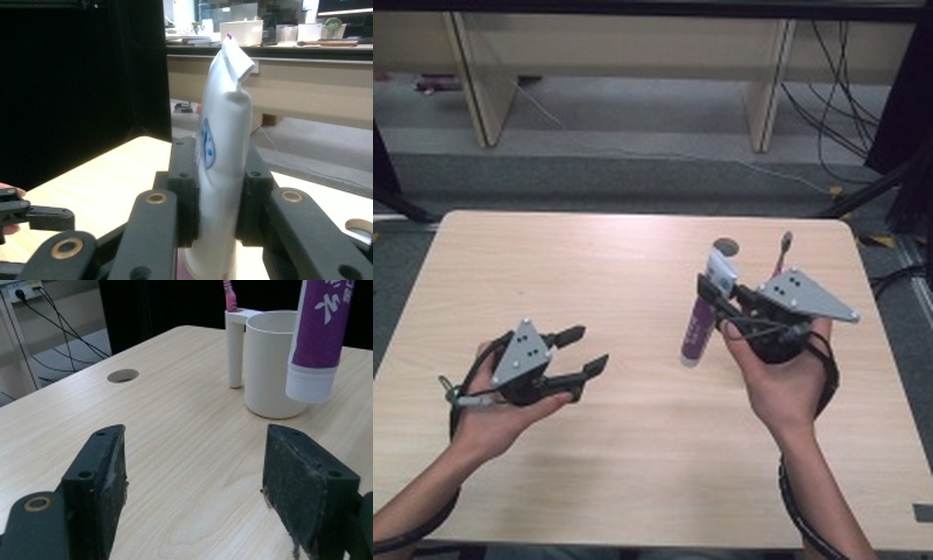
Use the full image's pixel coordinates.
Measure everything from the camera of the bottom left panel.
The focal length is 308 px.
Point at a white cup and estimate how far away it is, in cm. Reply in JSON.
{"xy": [270, 362], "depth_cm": 29.6}
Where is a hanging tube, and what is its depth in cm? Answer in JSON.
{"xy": [324, 313], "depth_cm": 16.7}
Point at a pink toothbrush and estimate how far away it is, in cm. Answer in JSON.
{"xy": [228, 289], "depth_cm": 34.2}
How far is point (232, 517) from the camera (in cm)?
23.4
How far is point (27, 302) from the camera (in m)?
1.45
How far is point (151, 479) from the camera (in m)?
0.28
